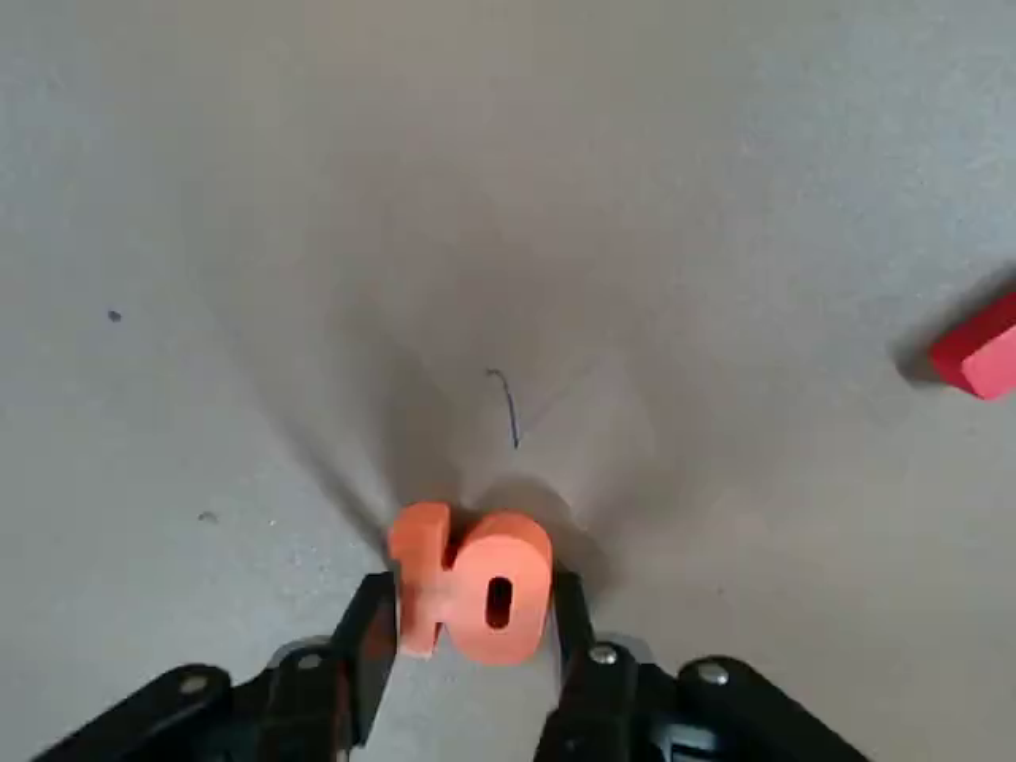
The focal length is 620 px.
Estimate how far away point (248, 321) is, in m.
0.15
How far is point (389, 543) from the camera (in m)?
0.15
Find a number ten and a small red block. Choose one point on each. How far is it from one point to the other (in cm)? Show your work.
Number ten: pixel (488, 594), depth ≈ 14.4 cm
Small red block: pixel (975, 356), depth ≈ 12.7 cm
Offset in the image plane ≈ 11.6 cm
Depth offset = 14.4 - 12.7 = 1.7 cm
Distance = √(offset in the image plane² + depth offset²) = √(11.6² + 1.7²) = 11.7 cm
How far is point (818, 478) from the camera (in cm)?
14.7
